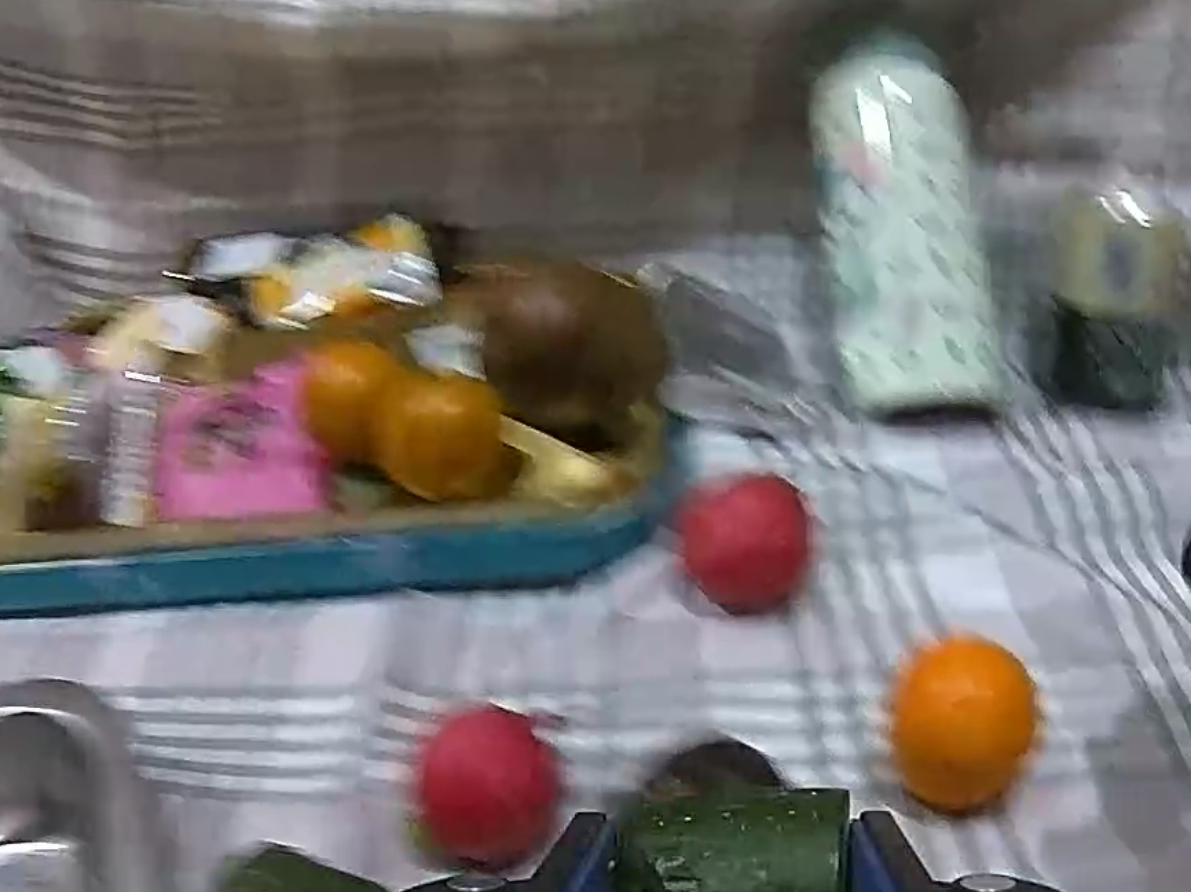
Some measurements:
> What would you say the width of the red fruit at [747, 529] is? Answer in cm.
3.7 centimeters
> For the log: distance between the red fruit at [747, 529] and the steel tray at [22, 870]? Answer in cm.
22.1 centimeters
